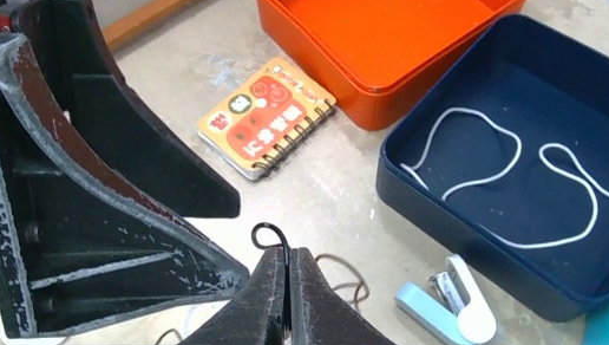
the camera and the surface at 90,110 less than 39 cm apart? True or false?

True

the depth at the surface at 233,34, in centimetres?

52.1

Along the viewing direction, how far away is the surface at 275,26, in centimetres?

48.9

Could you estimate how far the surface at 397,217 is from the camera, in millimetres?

417

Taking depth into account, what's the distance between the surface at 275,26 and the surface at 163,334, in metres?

0.293

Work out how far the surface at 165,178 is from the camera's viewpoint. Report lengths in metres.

0.243

